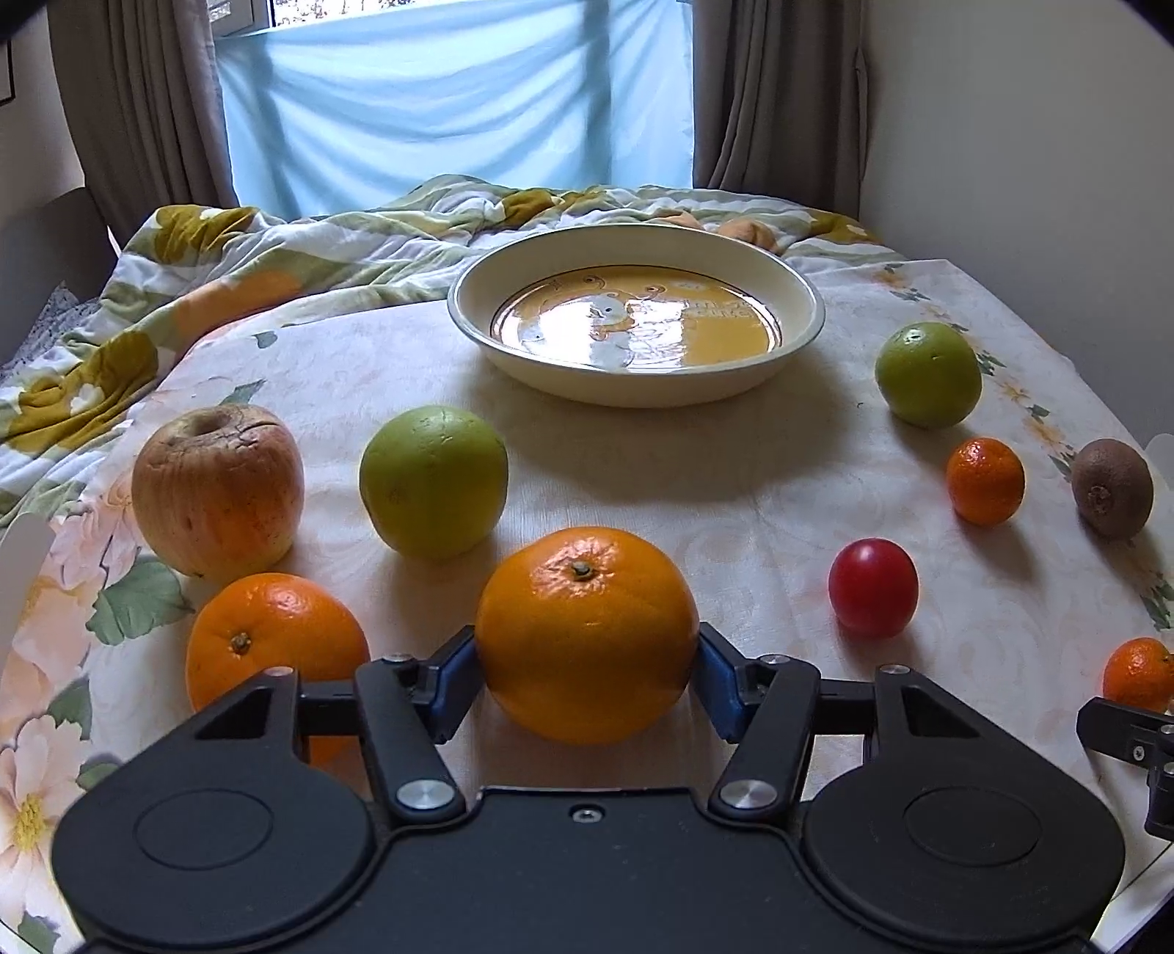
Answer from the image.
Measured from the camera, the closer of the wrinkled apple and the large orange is the large orange.
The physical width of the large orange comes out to 51 mm.
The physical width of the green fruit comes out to 48 mm.
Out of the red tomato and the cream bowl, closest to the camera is the red tomato.
